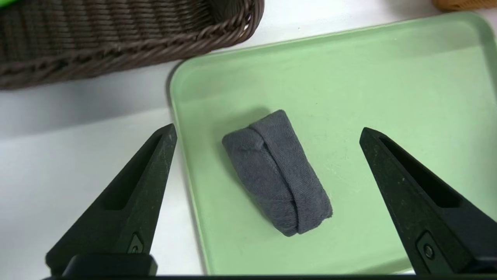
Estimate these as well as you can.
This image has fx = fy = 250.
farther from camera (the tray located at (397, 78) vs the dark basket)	The tray.
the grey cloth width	61mm.
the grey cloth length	108mm.
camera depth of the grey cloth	223mm.
